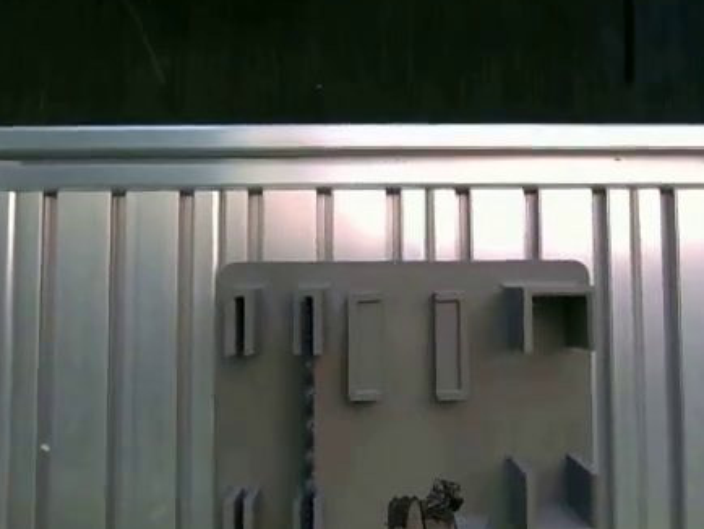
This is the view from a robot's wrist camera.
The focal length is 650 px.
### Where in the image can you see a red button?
I can't answer that: there isn't a red button in the photo.

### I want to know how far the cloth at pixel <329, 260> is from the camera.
I can't tell, because I don't see any cloth.

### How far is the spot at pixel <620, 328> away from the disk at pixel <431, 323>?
I can't tell, because I don't see any disk.

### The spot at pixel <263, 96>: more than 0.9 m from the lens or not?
Yep

